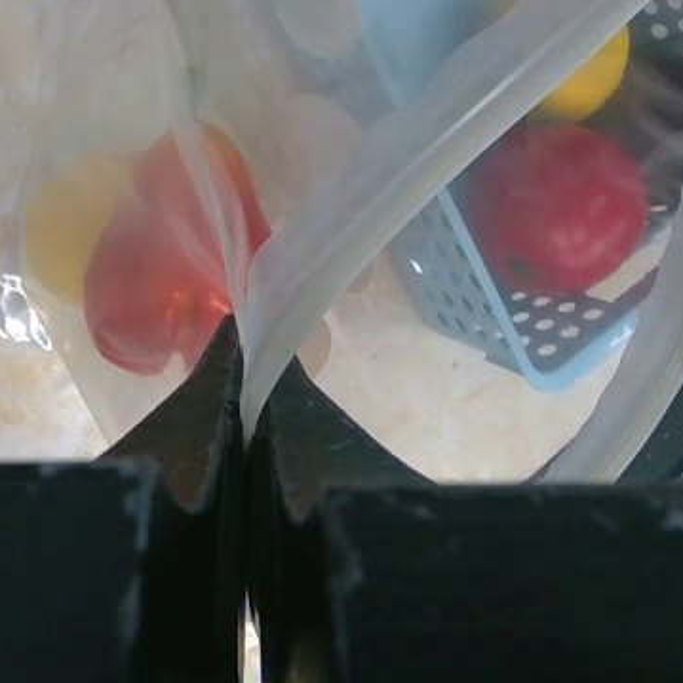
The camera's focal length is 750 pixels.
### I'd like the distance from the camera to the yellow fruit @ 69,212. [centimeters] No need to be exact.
The yellow fruit @ 69,212 sits about 31cm away.

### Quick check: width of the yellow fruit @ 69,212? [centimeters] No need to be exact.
3cm wide.

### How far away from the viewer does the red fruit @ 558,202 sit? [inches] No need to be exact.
I'd estimate 13in.

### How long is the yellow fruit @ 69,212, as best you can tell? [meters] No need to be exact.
0.06m.

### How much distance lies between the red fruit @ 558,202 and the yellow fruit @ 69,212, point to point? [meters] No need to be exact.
roughly 0.21m

